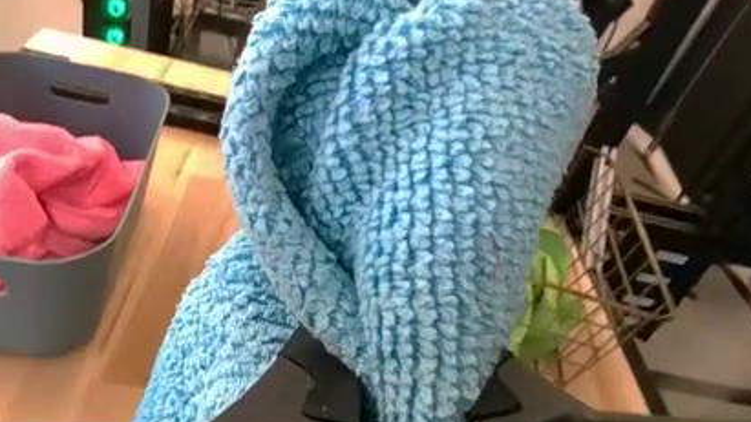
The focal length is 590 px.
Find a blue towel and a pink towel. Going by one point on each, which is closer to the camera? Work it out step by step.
Blue towel: at (415, 75), depth ≈ 8.1 cm
Pink towel: at (50, 178), depth ≈ 47.1 cm
Comparison: 8.1 < 47.1
Closer to the camera: blue towel
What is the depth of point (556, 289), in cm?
56.3
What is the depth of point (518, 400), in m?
0.064
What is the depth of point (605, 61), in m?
0.683
